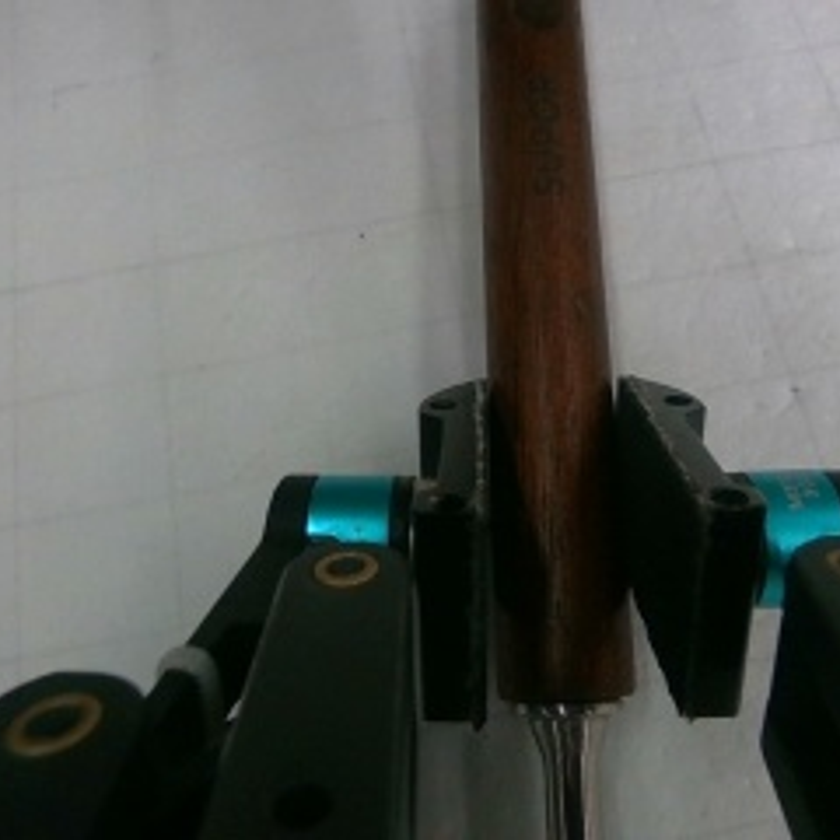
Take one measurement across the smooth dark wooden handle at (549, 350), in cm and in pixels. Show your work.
Actual span: about 1.4 cm
Opposite edges: (487, 354), (606, 348)
Span in pixels = sqrt((606 - 487)^2 + (354 - 348)^2) = 119 px
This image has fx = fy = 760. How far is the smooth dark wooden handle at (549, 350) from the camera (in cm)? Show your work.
Depth = focal length * actual span / span in pixels = 760 * 1.4 / 119 = 8.9 cm
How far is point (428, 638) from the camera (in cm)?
7.3
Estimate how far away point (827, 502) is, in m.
0.072
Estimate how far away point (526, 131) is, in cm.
9.9
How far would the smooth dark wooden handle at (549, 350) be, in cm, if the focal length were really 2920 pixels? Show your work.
Depth = focal length * actual span / span in pixels = 2920 * 1.4 / 119 = 34.4 cm
